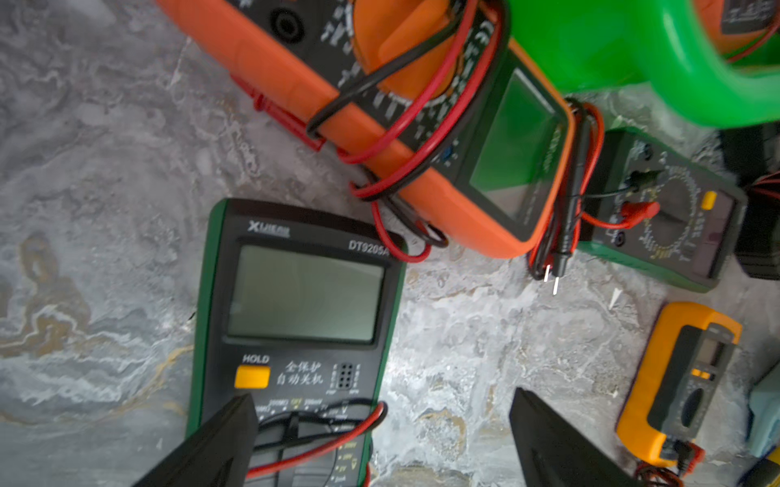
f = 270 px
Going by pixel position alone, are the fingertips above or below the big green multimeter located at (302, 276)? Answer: below
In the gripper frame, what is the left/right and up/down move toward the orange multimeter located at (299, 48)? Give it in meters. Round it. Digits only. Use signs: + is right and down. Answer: (-0.03, -0.10)
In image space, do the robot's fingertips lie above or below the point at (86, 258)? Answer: below
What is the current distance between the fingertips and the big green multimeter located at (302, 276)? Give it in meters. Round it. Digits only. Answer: 0.06
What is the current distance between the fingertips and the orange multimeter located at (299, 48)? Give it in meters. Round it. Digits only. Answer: 0.11
